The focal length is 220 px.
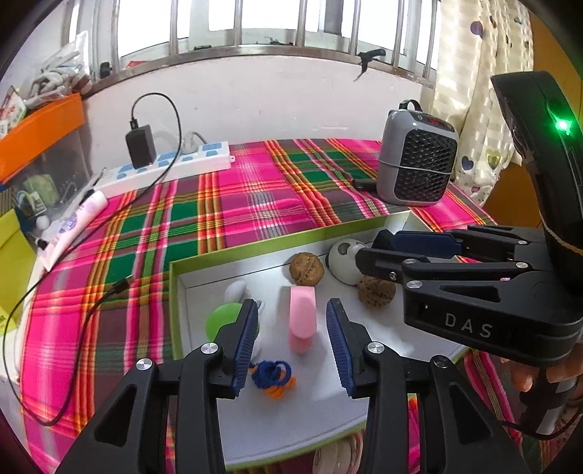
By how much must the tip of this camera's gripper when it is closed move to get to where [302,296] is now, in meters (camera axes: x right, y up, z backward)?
(0.008, 0.001, -0.023)

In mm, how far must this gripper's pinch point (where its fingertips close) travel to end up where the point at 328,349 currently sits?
50

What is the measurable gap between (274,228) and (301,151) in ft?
0.774

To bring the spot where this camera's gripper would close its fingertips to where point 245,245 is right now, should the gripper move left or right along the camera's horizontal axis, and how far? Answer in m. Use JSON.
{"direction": "left", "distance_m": 0.035}

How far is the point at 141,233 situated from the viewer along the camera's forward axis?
224mm

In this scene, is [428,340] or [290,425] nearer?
[290,425]

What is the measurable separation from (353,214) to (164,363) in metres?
0.247

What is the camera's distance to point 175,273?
0.153 meters

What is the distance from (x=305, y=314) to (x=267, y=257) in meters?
0.063

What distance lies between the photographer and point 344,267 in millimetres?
185

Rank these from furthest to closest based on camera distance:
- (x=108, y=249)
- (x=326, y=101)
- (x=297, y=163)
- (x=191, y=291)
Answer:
(x=326, y=101) → (x=297, y=163) → (x=108, y=249) → (x=191, y=291)

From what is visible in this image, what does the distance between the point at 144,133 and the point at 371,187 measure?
35.7cm

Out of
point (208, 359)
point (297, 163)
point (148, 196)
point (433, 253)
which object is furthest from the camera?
point (297, 163)

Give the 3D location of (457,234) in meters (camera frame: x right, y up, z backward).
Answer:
(0.119, 0.010, -0.129)

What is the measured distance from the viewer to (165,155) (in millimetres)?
325

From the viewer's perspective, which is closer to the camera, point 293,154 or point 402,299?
point 402,299

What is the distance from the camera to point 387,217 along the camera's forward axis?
0.209 meters

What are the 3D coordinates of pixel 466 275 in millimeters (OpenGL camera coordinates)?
(78, -12, -77)

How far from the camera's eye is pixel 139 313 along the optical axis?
15.5 centimetres

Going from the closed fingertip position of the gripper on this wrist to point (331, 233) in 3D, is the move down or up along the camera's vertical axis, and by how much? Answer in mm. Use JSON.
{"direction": "up", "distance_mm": 47}

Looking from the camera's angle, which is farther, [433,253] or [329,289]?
[329,289]

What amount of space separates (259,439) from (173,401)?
0.210 feet

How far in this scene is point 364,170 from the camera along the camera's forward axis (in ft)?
1.178

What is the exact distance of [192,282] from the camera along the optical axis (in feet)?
0.563

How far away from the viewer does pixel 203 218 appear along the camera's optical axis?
0.243 metres

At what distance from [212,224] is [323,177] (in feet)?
0.599

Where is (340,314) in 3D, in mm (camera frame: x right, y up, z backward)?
(24, -32, -102)
